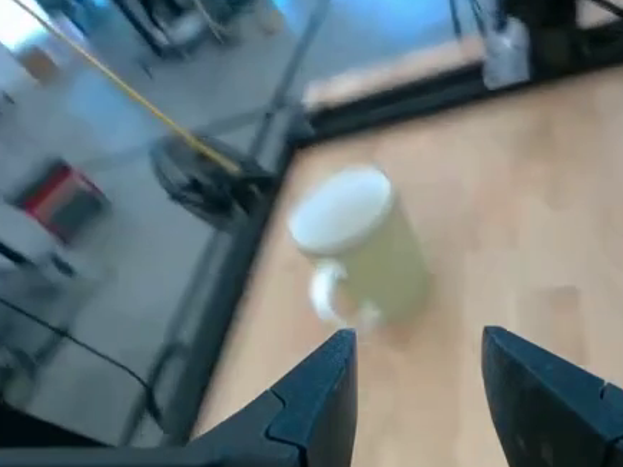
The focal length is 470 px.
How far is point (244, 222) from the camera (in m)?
0.59
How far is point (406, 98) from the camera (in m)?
0.62
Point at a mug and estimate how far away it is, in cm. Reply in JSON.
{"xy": [348, 227], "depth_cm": 34.5}
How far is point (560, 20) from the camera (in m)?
0.50
